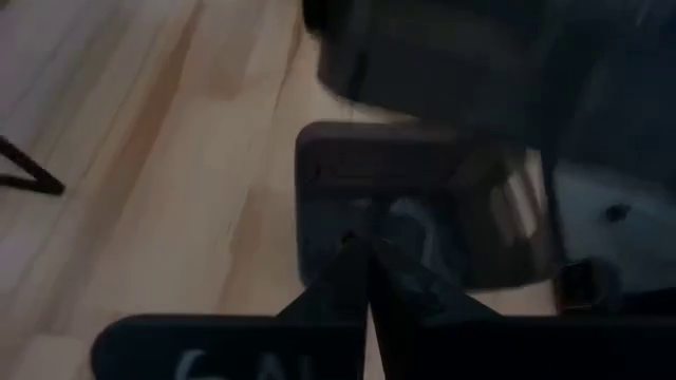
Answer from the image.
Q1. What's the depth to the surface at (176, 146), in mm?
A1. 363

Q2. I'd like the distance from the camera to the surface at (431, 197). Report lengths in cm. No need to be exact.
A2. 38

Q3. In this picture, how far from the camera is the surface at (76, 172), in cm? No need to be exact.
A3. 34

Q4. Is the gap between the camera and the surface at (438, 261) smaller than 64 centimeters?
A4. yes

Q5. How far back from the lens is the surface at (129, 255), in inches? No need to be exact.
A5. 12

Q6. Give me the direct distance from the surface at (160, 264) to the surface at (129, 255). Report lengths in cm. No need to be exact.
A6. 3

